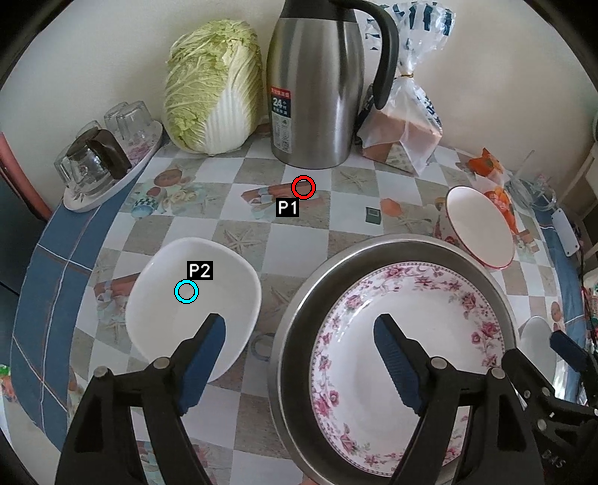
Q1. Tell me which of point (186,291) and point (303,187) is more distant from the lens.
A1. Point (303,187).

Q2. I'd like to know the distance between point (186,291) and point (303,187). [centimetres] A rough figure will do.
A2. 19 centimeters.

